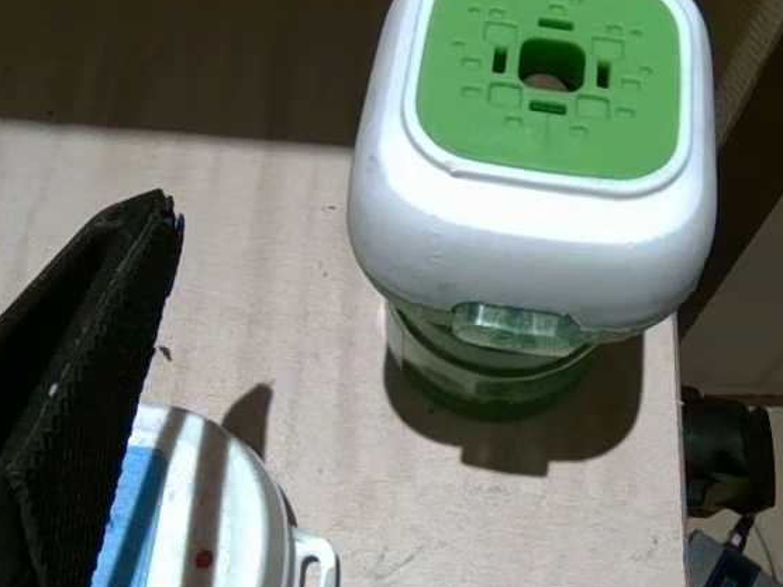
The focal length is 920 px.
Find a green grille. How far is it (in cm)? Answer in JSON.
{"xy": [562, 27], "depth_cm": 13.6}
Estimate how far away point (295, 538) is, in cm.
17.4
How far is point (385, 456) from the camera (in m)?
0.189
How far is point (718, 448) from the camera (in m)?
0.227
